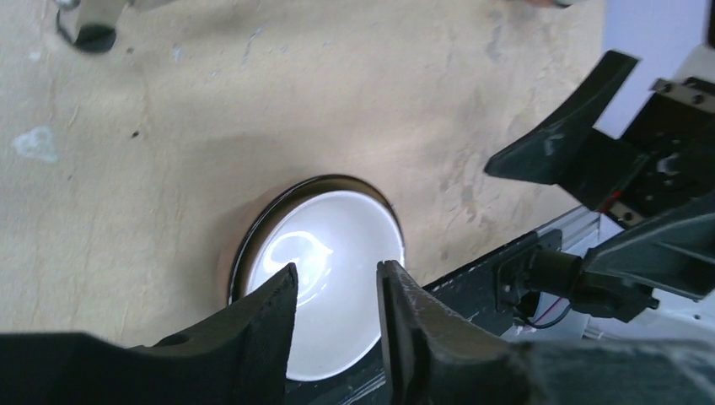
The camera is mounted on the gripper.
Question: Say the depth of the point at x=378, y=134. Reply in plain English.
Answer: Depth: 31.9 cm.

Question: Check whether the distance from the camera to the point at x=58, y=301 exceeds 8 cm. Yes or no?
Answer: Yes.

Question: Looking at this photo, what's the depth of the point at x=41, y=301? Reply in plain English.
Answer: Around 18.6 cm.

